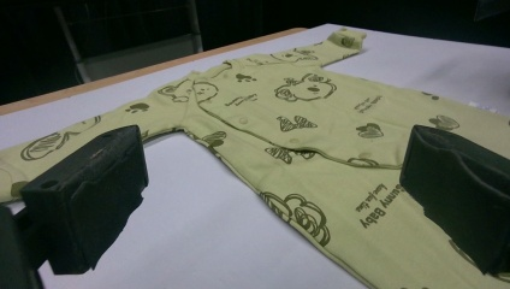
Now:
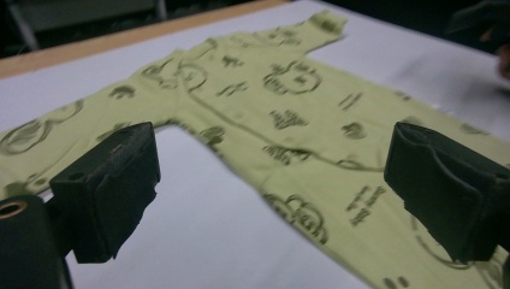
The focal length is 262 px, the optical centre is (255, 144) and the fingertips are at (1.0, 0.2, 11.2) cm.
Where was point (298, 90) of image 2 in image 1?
[310, 98]
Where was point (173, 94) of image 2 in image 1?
[183, 107]
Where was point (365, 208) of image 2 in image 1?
[379, 208]
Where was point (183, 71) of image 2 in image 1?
[195, 88]
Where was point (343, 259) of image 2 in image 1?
[347, 264]
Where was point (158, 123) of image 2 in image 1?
[163, 131]
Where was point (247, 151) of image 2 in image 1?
[247, 152]
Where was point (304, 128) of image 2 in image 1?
[313, 130]
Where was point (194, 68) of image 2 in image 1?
[206, 85]
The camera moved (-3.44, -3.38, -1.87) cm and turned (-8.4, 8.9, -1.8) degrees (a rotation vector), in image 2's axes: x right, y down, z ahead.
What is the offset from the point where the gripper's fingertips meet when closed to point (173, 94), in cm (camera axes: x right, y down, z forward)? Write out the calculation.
Match in image 1: (183, 107)
Lens distortion: small
Corrected for the turn = (183, 107) rotated by (8.4, -8.9, 1.8) degrees = (135, 60)
Shift in x = 135 - 173 = -38 px
Pixels from centre = 135 - 255 = -120 px
Depth = (focal length × move right - pixels from centre × move ahead) / shift = (262 × (-3.44) - (-120) × (-1.87)) / (-38) = (-901.28 - 224.4) / (-38) = -1125.68 / (-38) = 29.6 cm
Right of the camera = (x - centre x) × depth / focal length = (173 - 255) × 29.6 / 262 = -9.3 cm
Down from the camera = (y - centre y) × depth / focal length = (94 - 144) × 29.6 / 262 = -5.6 cm
From the fingertips = (right, down, depth) - fingertips = (-9.3, -5.6, 29.6) - (1.0, 0.2, 11.2) = (-10.3, -5.8, 18.4) cm
Between the fingers? no
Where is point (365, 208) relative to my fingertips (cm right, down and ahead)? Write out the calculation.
Match in image 1: (379, 208)
Lens distortion: small
Corrected for the turn = (379, 208) rotated by (8.4, -8.9, 1.8) degrees = (329, 169)
Shift in y = 169 - 208 = -39 px
Pixels from centre = 169 - 144 = 25 px
Depth = (focal length × move down - pixels from centre × move ahead) / shift = (262 × (-3.38) - 25 × (-1.87)) / (-39) = (-885.56 - (-46.75)) / (-39) = -838.81 / (-39) = 21.5 cm
Right of the camera = (x - centre x) × depth / focal length = (365 - 255) × 21.5 / 262 = 9.0 cm
Down from the camera = (y - centre y) × depth / focal length = (208 - 144) × 21.5 / 262 = 5.3 cm
From the fingertips = (right, down, depth) - fingertips = (9.0, 5.3, 21.5) - (1.0, 0.2, 11.2) = (8.0, 5.1, 10.3) cm
Between the fingers? no
